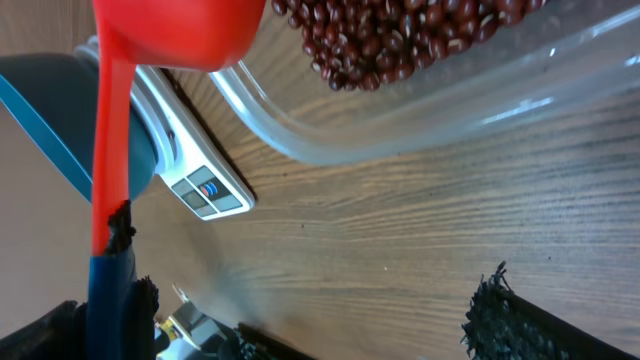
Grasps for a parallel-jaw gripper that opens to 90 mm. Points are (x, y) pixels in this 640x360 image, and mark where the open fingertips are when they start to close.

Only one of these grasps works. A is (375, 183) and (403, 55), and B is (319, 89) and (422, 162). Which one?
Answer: A

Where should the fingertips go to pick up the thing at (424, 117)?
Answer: [[250, 41], [420, 157]]

